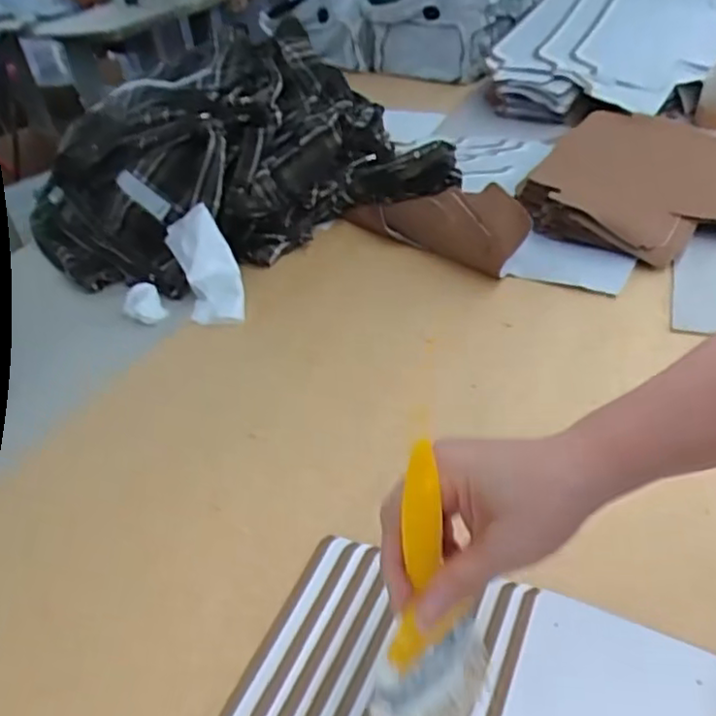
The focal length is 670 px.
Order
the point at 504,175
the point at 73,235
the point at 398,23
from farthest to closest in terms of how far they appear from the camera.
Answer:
the point at 398,23
the point at 504,175
the point at 73,235

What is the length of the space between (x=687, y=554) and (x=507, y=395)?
0.739ft

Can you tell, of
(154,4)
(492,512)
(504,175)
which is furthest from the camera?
(154,4)

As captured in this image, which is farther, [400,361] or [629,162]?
[629,162]

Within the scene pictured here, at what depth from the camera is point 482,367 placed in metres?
0.69

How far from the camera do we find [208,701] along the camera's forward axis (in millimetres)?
441

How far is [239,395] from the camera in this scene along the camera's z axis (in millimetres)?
680

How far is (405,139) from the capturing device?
126.4cm

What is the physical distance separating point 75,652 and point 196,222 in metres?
0.49

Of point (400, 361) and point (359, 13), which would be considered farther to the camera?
point (359, 13)

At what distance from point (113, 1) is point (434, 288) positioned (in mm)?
2063

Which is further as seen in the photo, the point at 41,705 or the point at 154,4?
the point at 154,4

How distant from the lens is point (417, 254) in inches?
33.31

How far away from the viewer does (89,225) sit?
92.6 cm

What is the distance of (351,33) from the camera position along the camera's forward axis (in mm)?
1450

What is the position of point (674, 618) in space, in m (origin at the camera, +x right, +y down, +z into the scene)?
(0.212, 0.174, 0.447)

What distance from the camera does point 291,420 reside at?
64.8 cm

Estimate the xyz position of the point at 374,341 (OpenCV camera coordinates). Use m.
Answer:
(0.017, -0.017, 0.727)

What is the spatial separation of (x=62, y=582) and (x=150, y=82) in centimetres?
69.1

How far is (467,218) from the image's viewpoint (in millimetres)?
800

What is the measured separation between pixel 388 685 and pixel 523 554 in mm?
98

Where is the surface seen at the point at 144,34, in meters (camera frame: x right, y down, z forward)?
(-0.781, -1.181, 2.441)

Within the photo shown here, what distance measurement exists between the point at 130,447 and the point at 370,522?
28.1cm
